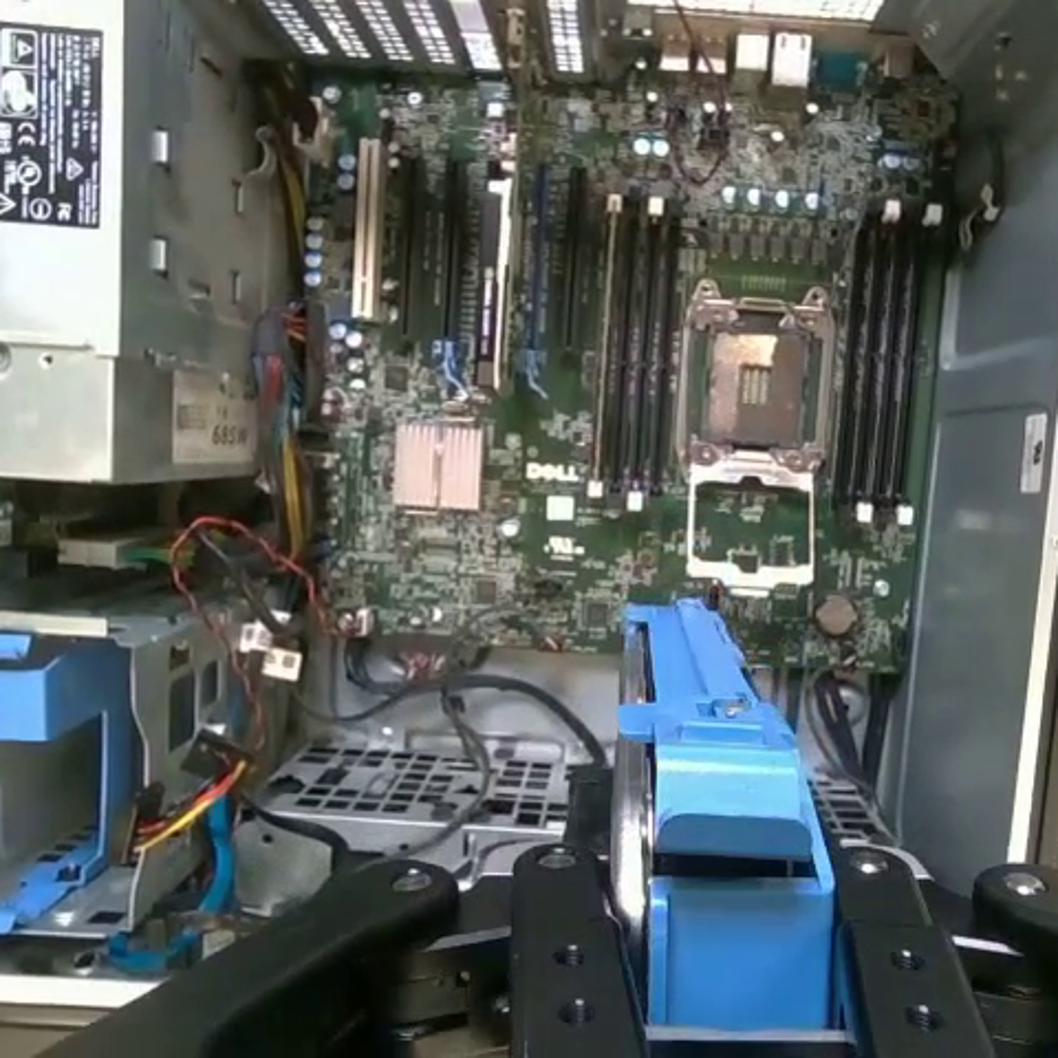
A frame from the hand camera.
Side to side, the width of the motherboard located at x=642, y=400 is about 12.3 in.
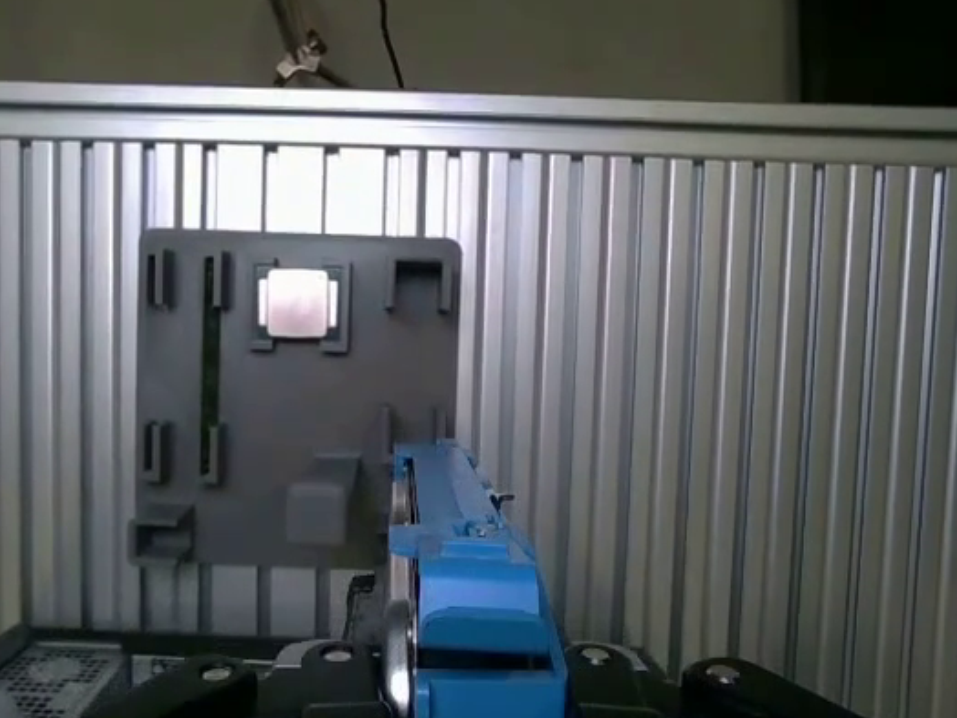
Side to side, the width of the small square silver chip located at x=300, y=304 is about 1.7 in.
